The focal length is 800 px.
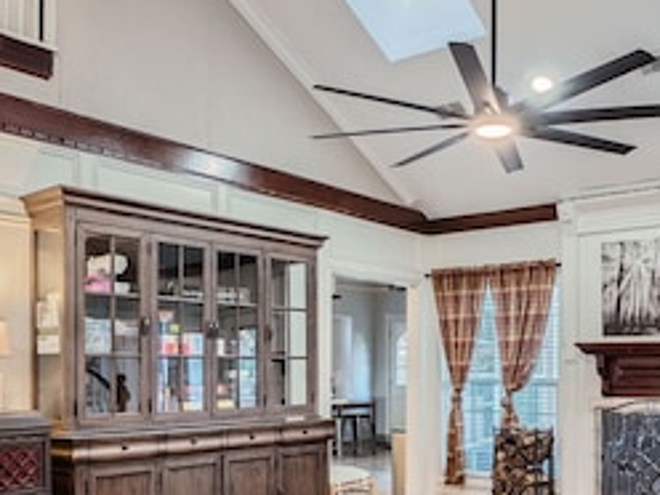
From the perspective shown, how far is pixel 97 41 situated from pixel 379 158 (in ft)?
8.22

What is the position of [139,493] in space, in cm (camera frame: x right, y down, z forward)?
(-106, 139, 444)

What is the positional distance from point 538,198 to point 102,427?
4015 millimetres

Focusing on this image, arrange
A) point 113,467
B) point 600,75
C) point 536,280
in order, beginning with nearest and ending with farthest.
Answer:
1. point 600,75
2. point 113,467
3. point 536,280

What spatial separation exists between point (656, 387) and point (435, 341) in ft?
6.82

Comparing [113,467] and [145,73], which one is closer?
[113,467]

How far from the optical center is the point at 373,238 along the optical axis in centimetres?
702

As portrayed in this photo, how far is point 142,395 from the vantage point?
466 centimetres

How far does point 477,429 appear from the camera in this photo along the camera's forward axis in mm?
7019

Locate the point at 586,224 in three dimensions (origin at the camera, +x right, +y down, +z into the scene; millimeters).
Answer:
(2093, -163, 6493)

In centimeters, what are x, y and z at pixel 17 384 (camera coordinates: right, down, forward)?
(-175, 79, 457)

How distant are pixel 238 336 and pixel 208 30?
209 centimetres

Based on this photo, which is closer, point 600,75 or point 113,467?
point 600,75

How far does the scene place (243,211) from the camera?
5.92 metres

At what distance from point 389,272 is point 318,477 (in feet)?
7.45

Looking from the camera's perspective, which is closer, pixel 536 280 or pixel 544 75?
pixel 544 75

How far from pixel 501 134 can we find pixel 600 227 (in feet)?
10.4

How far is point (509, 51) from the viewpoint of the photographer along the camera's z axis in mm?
5380

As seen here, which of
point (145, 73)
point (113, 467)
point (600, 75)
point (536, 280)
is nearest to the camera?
point (600, 75)

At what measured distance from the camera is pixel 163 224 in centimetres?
490

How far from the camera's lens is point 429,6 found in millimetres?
5487

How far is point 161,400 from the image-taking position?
187 inches

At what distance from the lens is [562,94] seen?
11.1 feet
